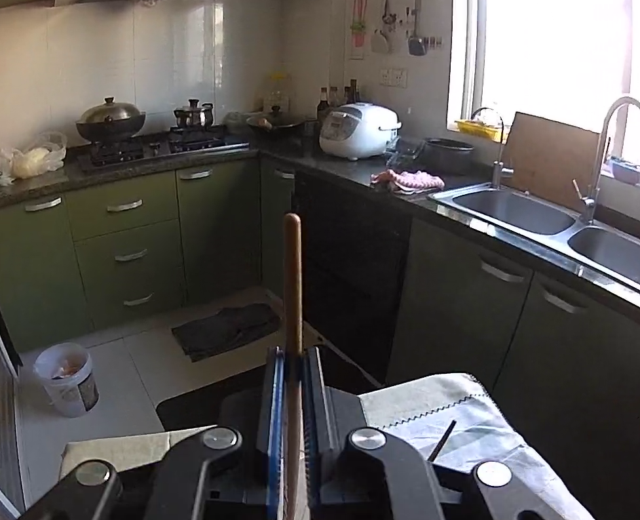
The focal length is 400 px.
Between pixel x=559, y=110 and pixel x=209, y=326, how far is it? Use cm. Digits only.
176.6

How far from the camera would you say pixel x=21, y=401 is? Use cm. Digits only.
123.5

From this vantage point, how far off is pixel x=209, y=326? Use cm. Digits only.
182.0

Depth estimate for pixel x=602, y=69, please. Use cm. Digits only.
106.0

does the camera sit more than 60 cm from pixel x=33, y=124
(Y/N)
Y

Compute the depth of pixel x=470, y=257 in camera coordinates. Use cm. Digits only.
99.6

